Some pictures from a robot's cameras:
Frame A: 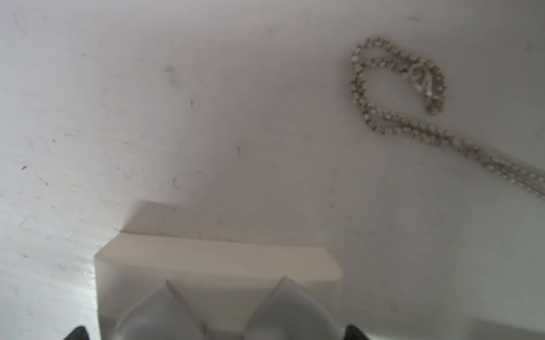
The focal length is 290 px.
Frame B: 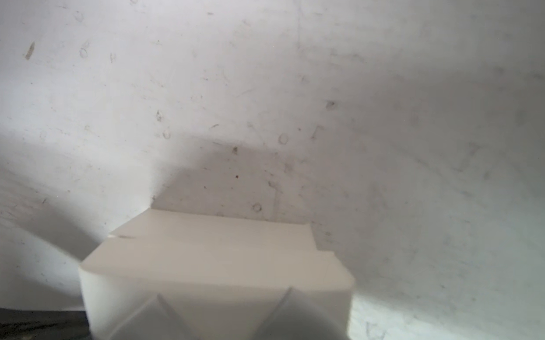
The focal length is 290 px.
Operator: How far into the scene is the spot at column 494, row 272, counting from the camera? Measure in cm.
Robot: 12.8 centimetres
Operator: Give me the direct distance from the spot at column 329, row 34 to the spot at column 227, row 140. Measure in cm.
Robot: 5.3 centimetres
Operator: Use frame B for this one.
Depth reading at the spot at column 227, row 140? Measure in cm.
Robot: 12.1 centimetres
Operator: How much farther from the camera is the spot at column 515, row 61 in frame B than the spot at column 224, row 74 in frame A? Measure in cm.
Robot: 2.5 centimetres
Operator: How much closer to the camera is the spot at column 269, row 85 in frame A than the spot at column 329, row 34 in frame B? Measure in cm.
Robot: 2.1 centimetres
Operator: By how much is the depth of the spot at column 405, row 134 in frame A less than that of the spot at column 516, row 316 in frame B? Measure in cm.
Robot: 3.0 centimetres
